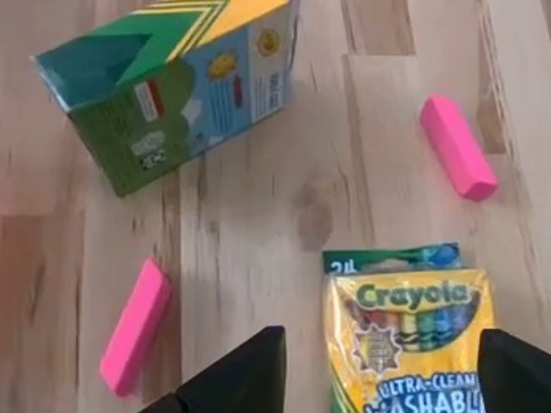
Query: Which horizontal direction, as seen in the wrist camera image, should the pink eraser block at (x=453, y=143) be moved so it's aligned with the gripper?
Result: left
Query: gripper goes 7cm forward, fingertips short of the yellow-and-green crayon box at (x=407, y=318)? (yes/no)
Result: yes
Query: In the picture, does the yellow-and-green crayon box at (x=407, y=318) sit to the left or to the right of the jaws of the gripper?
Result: right
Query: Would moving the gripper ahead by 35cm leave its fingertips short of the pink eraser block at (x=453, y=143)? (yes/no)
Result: no
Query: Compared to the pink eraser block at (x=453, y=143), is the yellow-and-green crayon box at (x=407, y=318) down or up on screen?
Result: down
